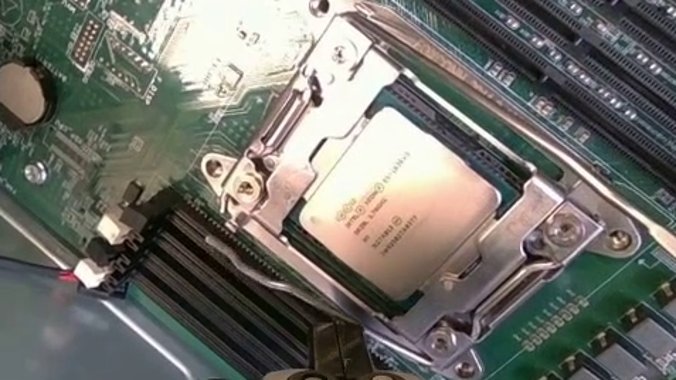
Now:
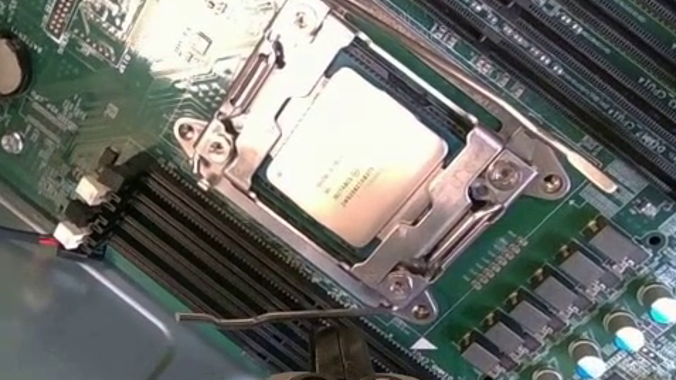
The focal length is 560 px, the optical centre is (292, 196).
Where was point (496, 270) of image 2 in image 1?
[552, 330]
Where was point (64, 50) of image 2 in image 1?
[89, 79]
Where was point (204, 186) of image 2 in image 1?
[233, 227]
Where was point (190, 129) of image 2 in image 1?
[218, 166]
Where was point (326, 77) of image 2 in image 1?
[367, 117]
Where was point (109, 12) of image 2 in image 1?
[136, 40]
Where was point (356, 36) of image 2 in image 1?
[401, 73]
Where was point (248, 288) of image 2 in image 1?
[278, 336]
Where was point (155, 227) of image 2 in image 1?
[179, 266]
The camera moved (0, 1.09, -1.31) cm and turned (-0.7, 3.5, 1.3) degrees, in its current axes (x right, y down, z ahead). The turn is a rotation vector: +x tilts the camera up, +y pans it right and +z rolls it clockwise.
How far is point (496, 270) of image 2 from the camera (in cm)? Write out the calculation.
Same point in image 1: (552, 330)
Lens distortion: small
Corrected for the turn = (552, 330) rotated by (0.7, -3.5, -1.3) degrees = (514, 314)
Shift in y = 314 - 270 = 44 px
Pixels from centre = 314 - 196 = 118 px
Depth = (focal length * move down - pixels from centre * move ahead) / shift = (560 * 1.09 - 118 * (-1.31)) / 44 = (610.4 - (-154.58)) / 44 = 764.98 / 44 = 17.4 cm
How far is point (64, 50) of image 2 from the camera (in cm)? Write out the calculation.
Same point in image 1: (89, 79)
Lens distortion: small
Corrected for the turn = (89, 79) rotated by (0.7, -3.5, -1.3) degrees = (46, 74)
Shift in y = 74 - 50 = 24 px
Pixels from centre = 74 - 196 = -122 px
Depth = (focal length * move down - pixels from centre * move ahead) / shift = (560 * 1.09 - (-122) * (-1.31)) / 24 = (610.4 - 159.82) / 24 = 450.58 / 24 = 18.8 cm
